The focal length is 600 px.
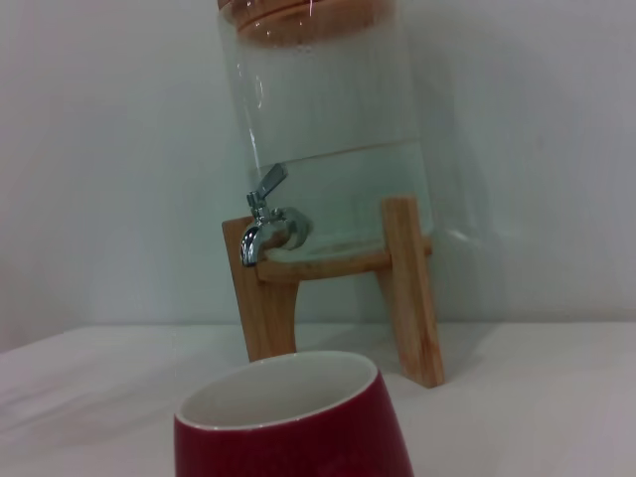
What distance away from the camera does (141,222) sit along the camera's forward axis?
0.832 m

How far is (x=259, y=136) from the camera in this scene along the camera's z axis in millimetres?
478

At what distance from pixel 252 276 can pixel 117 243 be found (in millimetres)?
420

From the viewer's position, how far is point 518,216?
54.8 centimetres

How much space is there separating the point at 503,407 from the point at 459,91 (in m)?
0.295

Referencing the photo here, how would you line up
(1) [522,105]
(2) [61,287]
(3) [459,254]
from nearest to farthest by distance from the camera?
(1) [522,105]
(3) [459,254]
(2) [61,287]

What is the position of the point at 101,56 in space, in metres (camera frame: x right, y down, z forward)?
(-0.296, -0.246, 0.805)

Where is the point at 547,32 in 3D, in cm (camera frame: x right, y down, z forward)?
(18.4, -17.3, 50.3)

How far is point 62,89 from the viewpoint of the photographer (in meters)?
0.868

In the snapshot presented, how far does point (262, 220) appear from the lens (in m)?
0.451

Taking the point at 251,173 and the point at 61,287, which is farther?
the point at 61,287

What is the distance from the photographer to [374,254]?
0.451 metres

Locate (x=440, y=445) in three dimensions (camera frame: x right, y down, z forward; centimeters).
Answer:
(6.7, 11.9, 35.1)

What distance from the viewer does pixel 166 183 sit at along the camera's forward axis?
0.788 meters

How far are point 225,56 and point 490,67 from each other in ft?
0.757

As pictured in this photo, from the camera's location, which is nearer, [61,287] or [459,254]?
[459,254]

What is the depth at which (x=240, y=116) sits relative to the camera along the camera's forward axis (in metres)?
0.495

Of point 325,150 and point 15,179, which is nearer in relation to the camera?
point 325,150

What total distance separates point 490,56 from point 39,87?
67.6cm

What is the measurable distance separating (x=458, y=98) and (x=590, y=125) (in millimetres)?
116

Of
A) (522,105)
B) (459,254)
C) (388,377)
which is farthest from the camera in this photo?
(459,254)

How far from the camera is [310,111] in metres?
0.454

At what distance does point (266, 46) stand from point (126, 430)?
1.029ft
